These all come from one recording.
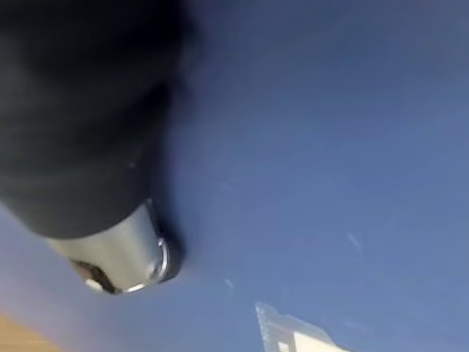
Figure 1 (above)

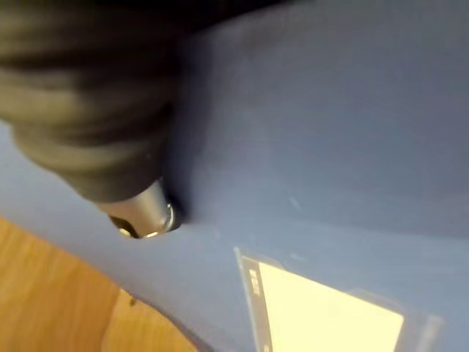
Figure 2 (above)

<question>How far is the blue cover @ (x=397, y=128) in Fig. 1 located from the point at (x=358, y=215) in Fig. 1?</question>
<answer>I get 0.7 inches.</answer>
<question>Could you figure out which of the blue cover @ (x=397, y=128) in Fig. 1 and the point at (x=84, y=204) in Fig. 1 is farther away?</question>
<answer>The point at (x=84, y=204) in Fig. 1 is the more distant one.</answer>
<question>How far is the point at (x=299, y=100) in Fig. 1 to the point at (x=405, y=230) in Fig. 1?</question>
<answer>Close to 1.2 inches.</answer>
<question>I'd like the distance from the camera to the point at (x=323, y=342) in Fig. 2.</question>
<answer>Depth: 4.7 inches.</answer>
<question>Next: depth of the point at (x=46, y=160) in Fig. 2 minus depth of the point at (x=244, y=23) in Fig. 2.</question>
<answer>Something like 0.8 inches.</answer>
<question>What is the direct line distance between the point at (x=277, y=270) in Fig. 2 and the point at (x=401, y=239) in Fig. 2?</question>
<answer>1.9 inches or so.</answer>
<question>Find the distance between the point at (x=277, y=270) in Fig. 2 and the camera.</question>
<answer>3.6 inches, roughly.</answer>
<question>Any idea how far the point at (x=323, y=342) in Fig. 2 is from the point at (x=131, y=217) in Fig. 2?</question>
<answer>About 4.7 inches apart.</answer>
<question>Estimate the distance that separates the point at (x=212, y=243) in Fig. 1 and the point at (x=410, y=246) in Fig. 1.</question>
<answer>Approximately 1.9 inches.</answer>
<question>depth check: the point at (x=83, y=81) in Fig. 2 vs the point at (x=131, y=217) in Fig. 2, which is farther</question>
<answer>It would be the point at (x=131, y=217) in Fig. 2.</answer>
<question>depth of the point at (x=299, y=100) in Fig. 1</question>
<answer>Looks like 2.4 inches.</answer>
